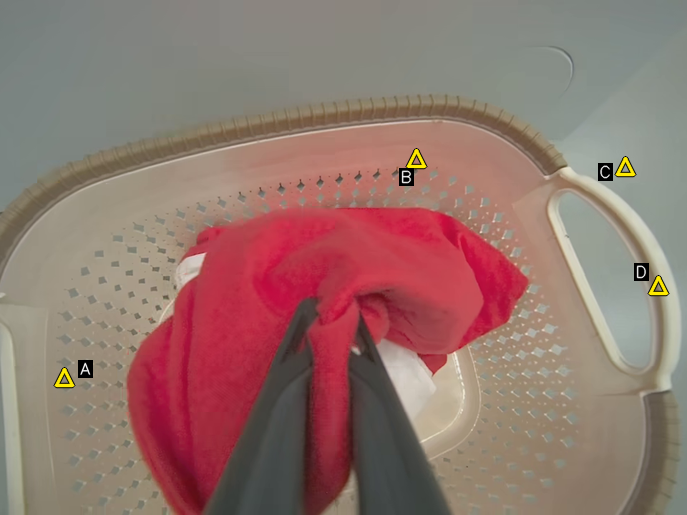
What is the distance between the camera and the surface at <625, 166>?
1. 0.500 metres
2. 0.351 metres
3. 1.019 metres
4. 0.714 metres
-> 2.
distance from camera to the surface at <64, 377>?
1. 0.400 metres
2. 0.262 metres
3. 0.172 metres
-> 3.
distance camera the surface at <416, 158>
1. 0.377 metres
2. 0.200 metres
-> 2.
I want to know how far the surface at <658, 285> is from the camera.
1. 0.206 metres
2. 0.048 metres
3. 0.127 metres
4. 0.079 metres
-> 3.
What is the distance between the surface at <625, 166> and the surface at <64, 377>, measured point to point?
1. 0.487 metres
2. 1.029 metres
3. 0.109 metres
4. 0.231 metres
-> 1.
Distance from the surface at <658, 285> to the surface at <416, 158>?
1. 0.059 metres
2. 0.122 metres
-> 2.
